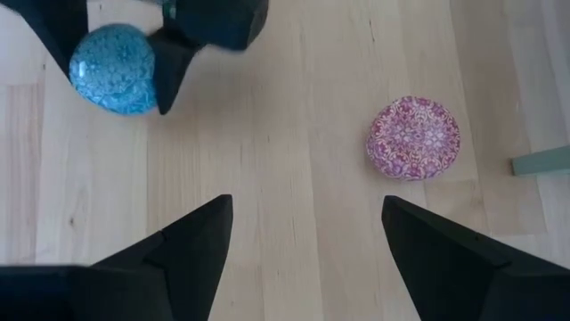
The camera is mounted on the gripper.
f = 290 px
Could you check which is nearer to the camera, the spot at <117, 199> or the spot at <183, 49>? spot at <183, 49>
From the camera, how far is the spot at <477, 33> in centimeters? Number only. 25.8
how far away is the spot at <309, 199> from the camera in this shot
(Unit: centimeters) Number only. 24.0
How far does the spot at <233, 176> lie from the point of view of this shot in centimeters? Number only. 24.4
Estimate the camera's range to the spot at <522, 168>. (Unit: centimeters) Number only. 23.4
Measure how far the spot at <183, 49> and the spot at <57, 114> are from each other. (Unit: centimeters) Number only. 15.7
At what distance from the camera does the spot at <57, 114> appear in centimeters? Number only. 25.5
